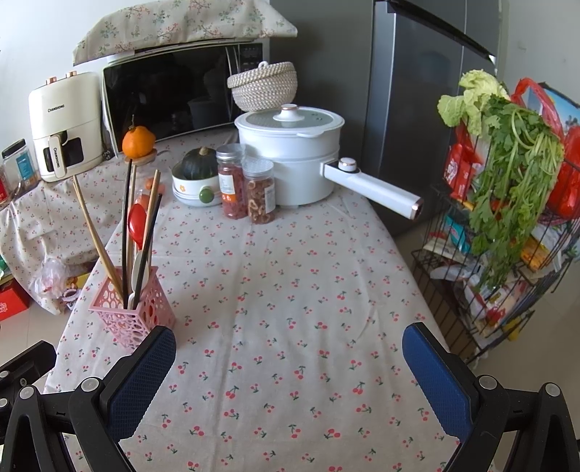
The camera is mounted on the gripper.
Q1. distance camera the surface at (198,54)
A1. 54.4 cm

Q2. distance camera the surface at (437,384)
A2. 7.5 cm

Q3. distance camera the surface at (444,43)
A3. 56.0 cm

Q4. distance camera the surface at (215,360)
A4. 31.3 cm

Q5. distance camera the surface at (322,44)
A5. 65.4 cm

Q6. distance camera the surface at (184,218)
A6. 55.2 cm

